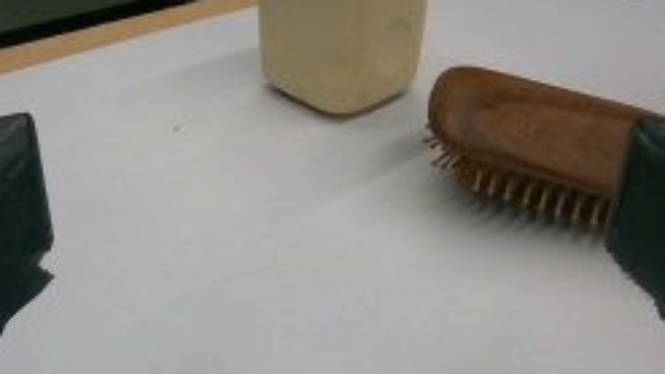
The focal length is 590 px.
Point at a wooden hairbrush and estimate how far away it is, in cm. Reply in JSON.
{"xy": [529, 138], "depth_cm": 24.6}
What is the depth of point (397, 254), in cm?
25.3
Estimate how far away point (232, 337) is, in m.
0.21
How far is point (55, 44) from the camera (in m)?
0.48
